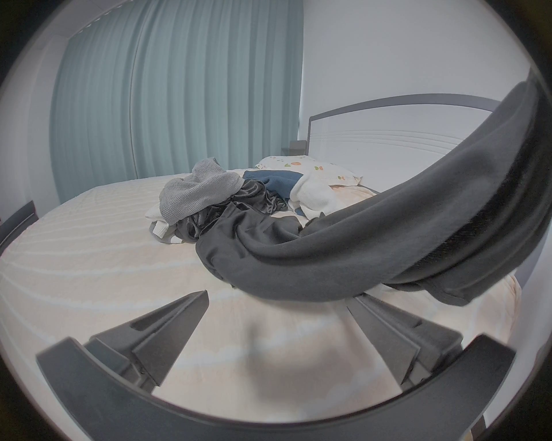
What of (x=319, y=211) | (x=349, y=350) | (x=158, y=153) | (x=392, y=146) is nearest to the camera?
(x=349, y=350)

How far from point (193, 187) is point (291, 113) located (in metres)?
1.51

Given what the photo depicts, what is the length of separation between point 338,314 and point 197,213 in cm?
28.1

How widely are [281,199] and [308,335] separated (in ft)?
1.10

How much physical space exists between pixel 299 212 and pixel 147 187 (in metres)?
0.83

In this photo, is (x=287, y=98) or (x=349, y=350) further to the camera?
(x=287, y=98)

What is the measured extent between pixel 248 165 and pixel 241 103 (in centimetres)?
61.8

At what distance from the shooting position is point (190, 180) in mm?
286

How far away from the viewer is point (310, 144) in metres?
1.13

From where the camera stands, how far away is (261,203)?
377 mm

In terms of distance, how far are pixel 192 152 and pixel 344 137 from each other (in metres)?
1.30

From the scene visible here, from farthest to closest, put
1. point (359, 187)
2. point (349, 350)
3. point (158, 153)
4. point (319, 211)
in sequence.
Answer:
point (158, 153) > point (359, 187) > point (319, 211) > point (349, 350)

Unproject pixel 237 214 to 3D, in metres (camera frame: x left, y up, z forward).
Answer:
(0.072, 0.012, 0.278)

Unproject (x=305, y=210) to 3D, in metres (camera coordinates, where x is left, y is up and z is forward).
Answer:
(-0.075, 0.024, 0.368)

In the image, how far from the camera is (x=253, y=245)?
0.20m

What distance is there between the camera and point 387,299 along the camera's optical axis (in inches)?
6.44

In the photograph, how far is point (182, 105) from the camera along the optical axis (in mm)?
1017

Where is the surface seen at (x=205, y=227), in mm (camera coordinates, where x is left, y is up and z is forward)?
(138, -14, 278)

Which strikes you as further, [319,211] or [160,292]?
[319,211]

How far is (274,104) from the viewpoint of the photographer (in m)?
1.25

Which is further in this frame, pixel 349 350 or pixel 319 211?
pixel 319 211

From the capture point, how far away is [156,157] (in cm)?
115.5

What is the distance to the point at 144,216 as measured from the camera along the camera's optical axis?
0.35 metres
